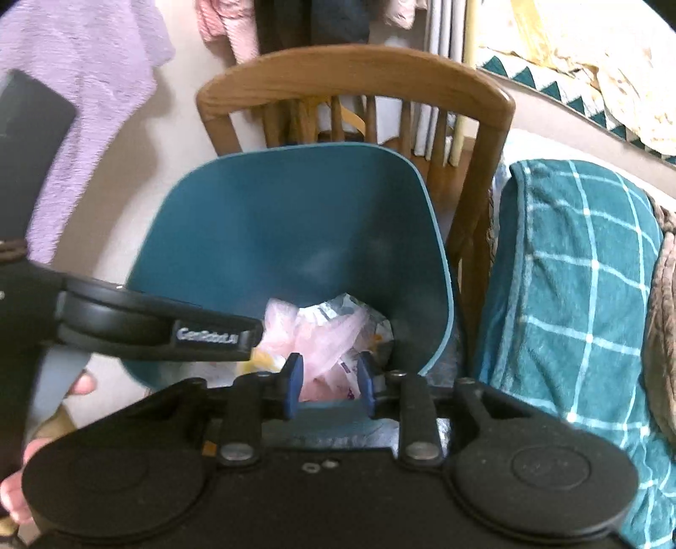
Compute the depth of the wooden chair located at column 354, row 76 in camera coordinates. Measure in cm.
35.8
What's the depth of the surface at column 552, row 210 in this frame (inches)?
15.0
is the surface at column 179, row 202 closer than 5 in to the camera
no
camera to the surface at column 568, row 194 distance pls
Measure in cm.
38.0
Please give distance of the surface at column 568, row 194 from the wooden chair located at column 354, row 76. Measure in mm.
373
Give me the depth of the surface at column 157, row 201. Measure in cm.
76.7
